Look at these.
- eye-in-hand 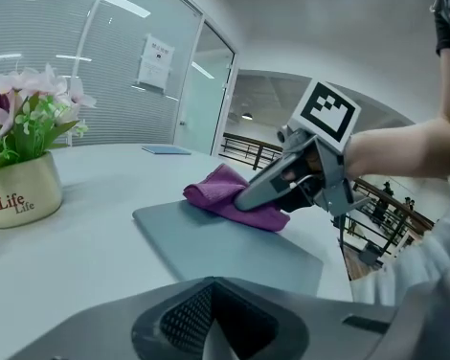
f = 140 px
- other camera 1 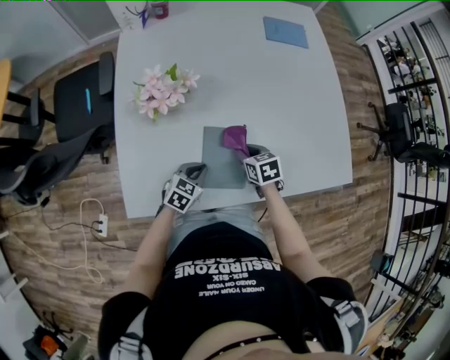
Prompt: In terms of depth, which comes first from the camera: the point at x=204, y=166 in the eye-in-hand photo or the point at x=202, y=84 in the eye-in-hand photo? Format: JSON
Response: {"result": "point at x=204, y=166 in the eye-in-hand photo"}

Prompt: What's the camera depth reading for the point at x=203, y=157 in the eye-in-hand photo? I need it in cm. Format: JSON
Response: {"result_cm": 75.5}

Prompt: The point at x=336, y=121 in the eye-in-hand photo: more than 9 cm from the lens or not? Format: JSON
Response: {"result": true}

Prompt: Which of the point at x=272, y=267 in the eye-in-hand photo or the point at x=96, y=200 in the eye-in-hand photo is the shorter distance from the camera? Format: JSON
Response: {"result": "point at x=272, y=267 in the eye-in-hand photo"}

